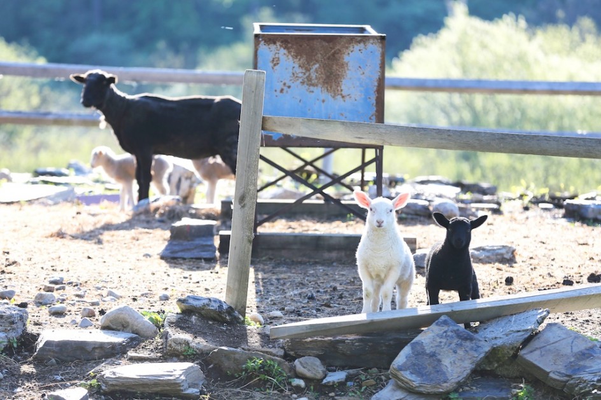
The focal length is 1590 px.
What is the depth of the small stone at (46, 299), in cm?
1221.9
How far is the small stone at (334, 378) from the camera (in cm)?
996.9
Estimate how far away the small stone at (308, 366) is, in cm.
1005.5
